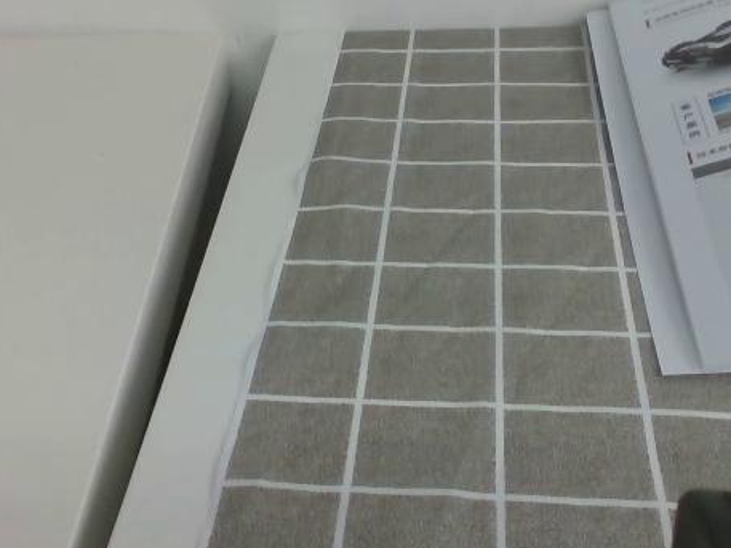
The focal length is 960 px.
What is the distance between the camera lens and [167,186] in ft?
1.488

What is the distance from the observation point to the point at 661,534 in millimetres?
306

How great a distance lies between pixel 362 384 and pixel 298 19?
0.301 meters

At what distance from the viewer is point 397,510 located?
1.045ft

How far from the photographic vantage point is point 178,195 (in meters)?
0.450

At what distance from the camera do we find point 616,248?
0.413 meters

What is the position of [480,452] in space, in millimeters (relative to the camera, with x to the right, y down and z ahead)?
(40, 63, 334)

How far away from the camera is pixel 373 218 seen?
439 mm

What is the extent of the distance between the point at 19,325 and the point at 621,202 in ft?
0.861

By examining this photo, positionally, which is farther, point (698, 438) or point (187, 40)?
point (187, 40)

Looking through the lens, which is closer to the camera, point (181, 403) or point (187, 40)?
point (181, 403)

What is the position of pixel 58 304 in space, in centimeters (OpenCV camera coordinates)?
(-12.4, 1.2, 38.9)

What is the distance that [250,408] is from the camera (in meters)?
0.357

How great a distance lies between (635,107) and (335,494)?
0.250 meters

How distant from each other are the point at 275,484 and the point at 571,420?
10.7 centimetres

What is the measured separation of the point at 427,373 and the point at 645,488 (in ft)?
0.297

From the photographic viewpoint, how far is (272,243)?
1.397ft

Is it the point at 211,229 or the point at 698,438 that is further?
the point at 211,229

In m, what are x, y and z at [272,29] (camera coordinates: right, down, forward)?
(-0.056, -0.149, 0.592)

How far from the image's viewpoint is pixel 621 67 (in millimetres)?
500

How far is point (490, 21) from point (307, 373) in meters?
0.300
